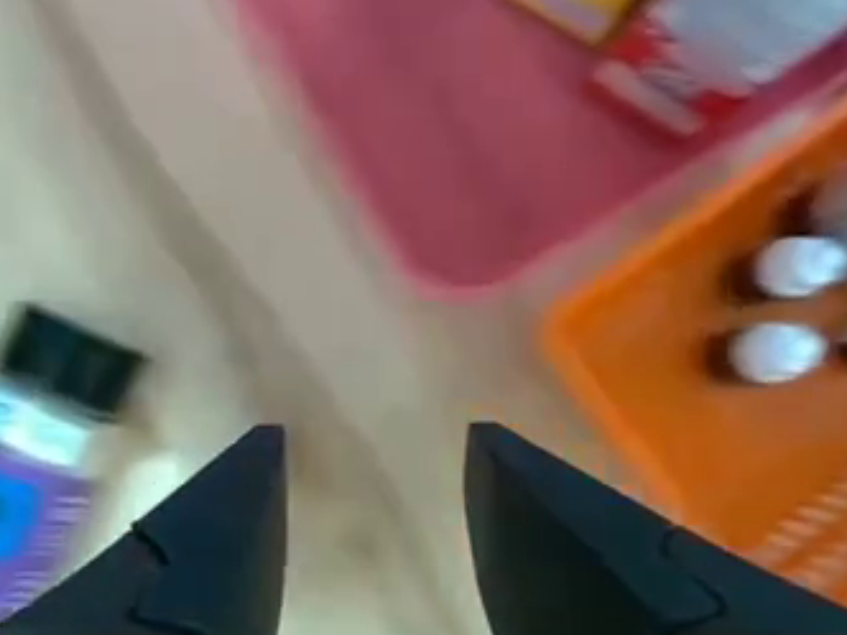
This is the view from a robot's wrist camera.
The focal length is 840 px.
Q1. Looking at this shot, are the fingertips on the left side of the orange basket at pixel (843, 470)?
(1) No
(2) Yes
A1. 2

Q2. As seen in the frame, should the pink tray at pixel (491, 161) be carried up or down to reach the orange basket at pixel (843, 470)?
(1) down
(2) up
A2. 1

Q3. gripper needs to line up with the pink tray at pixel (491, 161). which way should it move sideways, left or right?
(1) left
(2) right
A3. 2

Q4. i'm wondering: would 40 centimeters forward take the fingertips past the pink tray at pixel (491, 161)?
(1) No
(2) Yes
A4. 2

